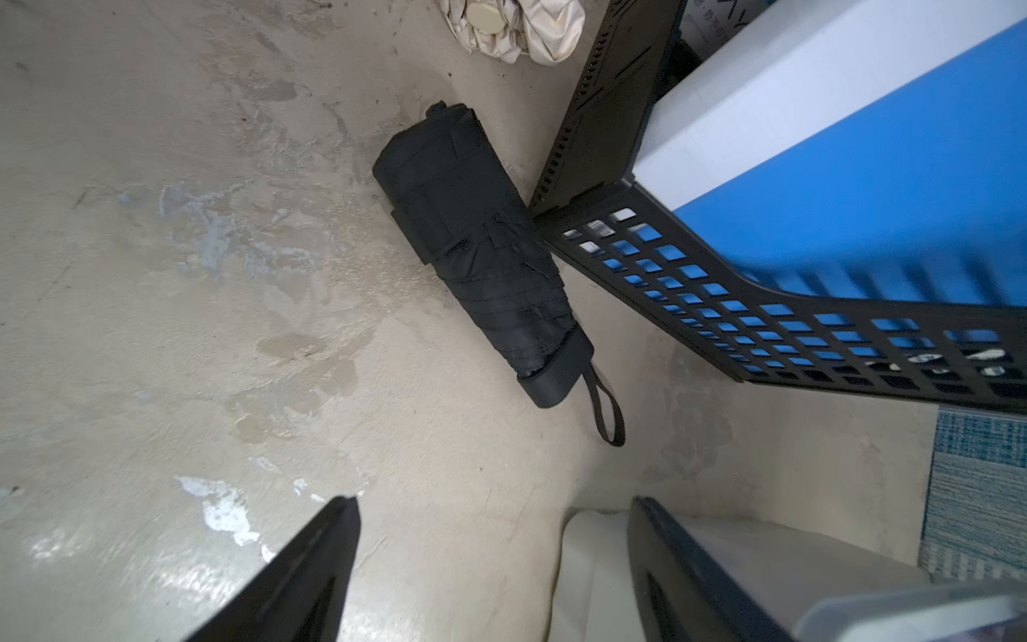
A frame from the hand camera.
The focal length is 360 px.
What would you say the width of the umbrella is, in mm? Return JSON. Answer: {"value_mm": 56}
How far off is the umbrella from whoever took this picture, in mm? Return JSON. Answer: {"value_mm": 177}
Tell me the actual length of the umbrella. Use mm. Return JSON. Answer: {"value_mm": 156}
